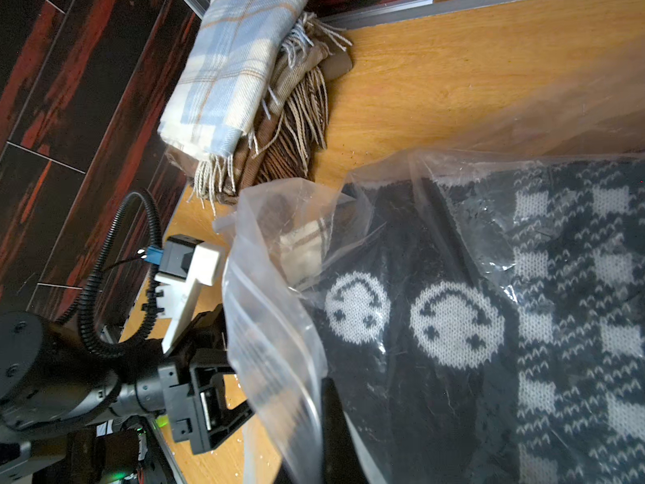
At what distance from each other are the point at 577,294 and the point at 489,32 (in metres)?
0.297

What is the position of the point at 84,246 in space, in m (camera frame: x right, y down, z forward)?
(-0.504, 0.009, 0.544)

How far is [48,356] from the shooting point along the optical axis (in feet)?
0.546

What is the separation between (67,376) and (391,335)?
23.4 centimetres

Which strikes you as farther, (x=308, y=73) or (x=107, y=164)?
(x=107, y=164)

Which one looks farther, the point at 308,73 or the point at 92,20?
the point at 92,20

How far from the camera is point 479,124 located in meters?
0.299

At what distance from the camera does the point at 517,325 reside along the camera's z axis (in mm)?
186

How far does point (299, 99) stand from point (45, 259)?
0.571 metres

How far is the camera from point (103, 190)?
0.542m

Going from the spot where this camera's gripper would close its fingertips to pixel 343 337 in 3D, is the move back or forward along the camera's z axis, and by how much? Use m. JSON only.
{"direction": "forward", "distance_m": 0.132}

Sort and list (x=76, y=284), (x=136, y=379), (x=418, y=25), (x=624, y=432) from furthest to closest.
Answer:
(x=76, y=284)
(x=418, y=25)
(x=136, y=379)
(x=624, y=432)

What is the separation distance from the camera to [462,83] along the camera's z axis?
0.322 m

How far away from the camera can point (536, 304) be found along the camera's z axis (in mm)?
184

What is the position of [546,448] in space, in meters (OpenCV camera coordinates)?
(0.134, 0.115, 0.170)

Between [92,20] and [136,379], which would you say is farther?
[92,20]

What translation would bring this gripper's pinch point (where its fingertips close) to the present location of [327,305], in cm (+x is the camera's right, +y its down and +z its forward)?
(0.9, 0.1, 13.9)

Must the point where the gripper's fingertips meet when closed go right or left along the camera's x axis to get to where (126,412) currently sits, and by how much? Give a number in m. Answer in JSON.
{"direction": "left", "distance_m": 0.158}

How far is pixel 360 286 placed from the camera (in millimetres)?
229

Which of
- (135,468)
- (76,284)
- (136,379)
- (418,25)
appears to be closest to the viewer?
(136,379)

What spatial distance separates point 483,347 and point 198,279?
0.209 meters

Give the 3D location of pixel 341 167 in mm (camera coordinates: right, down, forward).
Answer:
(26, -96, 378)

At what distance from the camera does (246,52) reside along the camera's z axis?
346 millimetres

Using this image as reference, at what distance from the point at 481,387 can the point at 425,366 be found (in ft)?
0.118

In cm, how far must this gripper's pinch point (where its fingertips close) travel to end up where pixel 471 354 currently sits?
14.6

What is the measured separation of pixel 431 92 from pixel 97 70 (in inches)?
22.98

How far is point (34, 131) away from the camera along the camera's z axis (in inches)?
17.44
